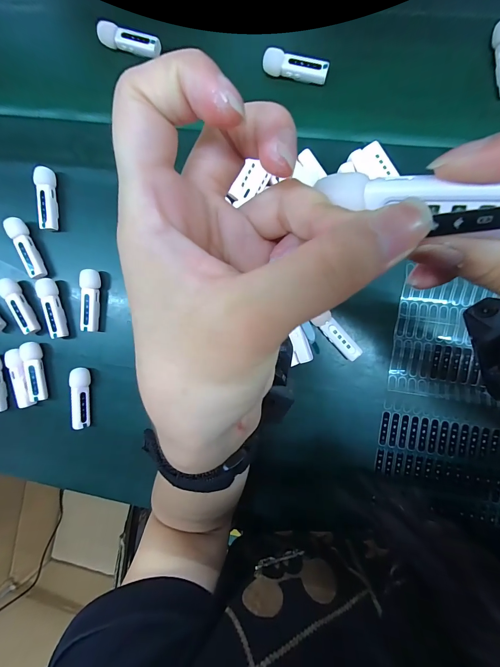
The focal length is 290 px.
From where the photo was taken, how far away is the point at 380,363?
11.18 inches

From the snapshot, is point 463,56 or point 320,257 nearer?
point 320,257

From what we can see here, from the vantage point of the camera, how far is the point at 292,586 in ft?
0.584

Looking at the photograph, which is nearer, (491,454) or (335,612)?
(335,612)

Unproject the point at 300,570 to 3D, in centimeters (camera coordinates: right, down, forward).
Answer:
(3.3, 15.5, 18.9)

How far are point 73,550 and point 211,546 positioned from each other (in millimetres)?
822

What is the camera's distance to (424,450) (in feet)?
0.917

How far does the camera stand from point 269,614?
0.162 metres

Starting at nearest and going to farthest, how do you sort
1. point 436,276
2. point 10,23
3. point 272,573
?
point 436,276 < point 272,573 < point 10,23

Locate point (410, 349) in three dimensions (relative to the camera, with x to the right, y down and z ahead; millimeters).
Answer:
(154, 16, 277)

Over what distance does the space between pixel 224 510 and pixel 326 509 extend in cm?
10.8

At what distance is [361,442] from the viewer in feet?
0.942

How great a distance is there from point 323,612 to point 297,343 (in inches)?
7.28

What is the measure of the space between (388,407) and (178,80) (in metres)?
0.293

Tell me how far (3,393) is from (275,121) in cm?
40.0

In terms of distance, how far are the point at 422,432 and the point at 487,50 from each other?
0.367 metres

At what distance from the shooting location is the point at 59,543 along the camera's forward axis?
74.5 cm

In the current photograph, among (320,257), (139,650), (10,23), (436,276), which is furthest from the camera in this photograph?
(10,23)

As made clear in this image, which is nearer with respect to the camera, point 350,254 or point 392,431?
point 350,254

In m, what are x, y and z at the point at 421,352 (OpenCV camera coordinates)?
(0.164, 0.018, 0.276)

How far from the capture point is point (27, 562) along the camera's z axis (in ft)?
2.078

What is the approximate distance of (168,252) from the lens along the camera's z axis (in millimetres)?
79

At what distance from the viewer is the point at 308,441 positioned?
11.54 inches
